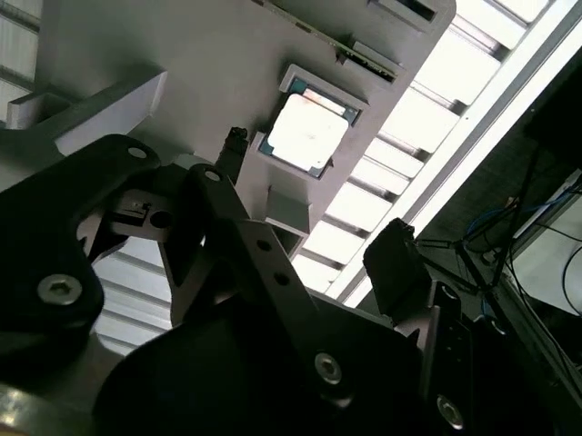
Verify: point (166, 212) has smaller depth from the camera than point (151, 326).
[1] Yes [2] No
1
Verify: point (468, 150) has smaller depth from the camera than point (204, 36).
[1] No [2] Yes
1
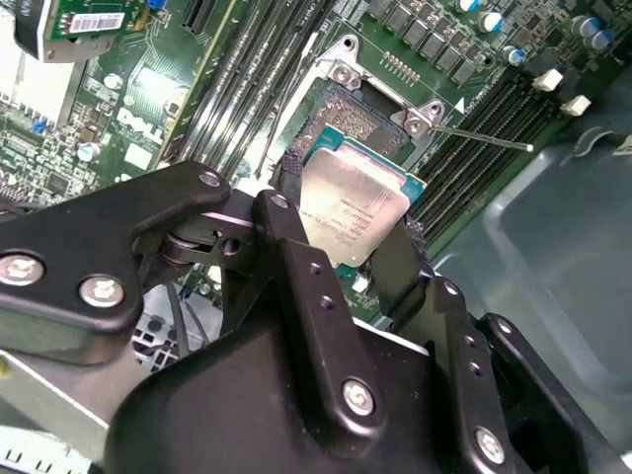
Verify: point (476, 109) has smaller depth from the camera than point (237, 380).
[1] Yes [2] No
2
Verify: point (412, 105) has smaller depth from the camera than point (611, 298).
[1] Yes [2] No
2
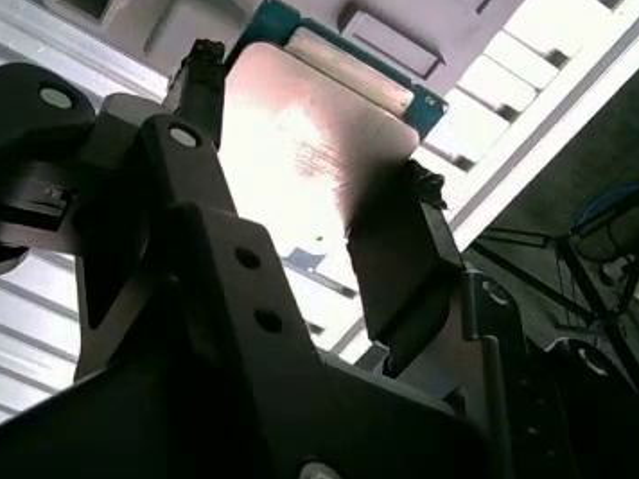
Verify: point (397, 192) has smaller depth from the camera than point (623, 361).
[1] Yes [2] No
1
Verify: point (341, 216) has smaller depth from the camera than point (578, 78).
[1] No [2] Yes
2
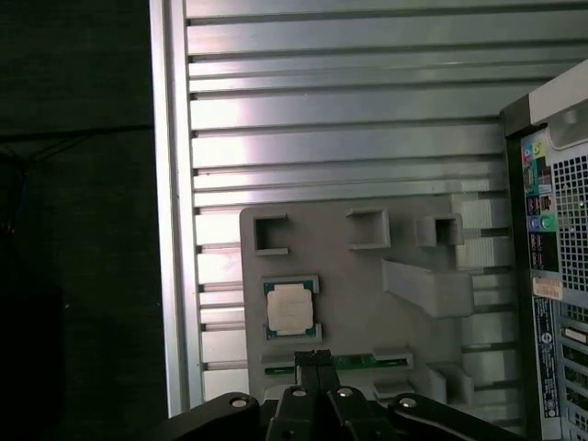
Verify: point (528, 96) has smaller depth from the camera than point (147, 395).
[1] No [2] Yes
2
Verify: point (99, 283) has smaller depth from the camera than point (213, 291).
[1] No [2] Yes
1
